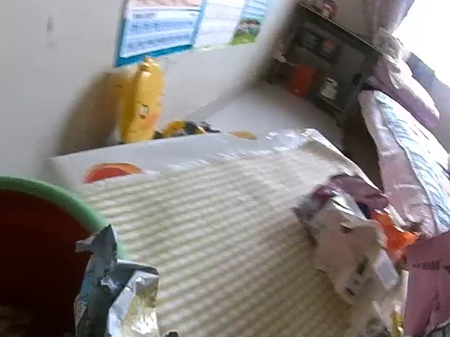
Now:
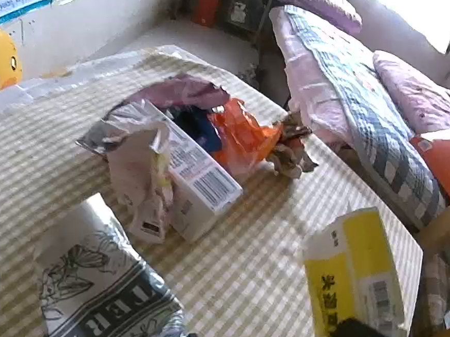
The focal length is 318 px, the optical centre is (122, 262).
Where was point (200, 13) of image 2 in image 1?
[295, 82]
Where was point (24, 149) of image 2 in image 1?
[244, 200]
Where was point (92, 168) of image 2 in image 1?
[295, 233]
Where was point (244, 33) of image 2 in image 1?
[331, 110]
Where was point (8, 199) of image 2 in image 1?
[242, 242]
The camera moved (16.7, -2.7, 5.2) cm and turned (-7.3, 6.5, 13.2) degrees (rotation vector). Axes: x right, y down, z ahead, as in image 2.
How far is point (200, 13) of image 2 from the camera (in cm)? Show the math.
Match in image 1: (295, 82)
Lens distortion: too large to triangulate
Estimated depth ≈ 171.4 cm
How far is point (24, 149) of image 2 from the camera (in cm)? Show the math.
Match in image 1: (244, 200)
Lens distortion: too large to triangulate
Estimated depth ≈ 27.8 cm
